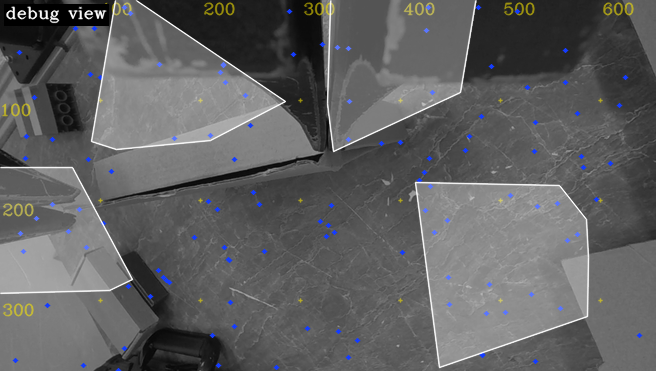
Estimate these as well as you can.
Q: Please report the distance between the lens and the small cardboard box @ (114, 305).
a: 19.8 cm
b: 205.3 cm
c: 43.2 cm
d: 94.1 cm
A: c
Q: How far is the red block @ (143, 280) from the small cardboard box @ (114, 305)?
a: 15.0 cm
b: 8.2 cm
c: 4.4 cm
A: c
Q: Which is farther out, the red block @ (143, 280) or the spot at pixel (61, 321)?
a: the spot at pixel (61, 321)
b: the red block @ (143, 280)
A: a
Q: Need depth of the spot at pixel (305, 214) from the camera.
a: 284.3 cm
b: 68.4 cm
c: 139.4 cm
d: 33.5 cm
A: d
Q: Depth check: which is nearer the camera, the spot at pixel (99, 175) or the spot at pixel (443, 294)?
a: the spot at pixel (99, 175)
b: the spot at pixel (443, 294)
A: a
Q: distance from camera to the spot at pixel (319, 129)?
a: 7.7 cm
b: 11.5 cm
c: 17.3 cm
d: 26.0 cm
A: b
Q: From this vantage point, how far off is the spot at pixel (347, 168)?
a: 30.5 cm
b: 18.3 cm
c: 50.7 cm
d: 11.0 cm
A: a
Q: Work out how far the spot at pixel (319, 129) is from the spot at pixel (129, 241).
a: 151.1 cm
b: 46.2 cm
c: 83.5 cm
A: b
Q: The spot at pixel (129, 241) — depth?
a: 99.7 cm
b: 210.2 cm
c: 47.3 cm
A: c
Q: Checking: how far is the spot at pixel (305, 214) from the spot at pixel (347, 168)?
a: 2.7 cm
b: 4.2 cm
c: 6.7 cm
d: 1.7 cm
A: c
